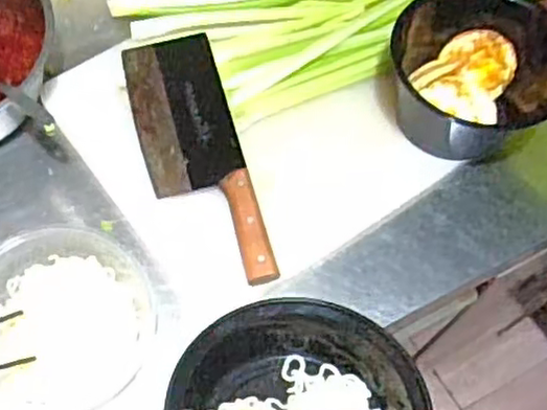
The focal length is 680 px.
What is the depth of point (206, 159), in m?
0.67
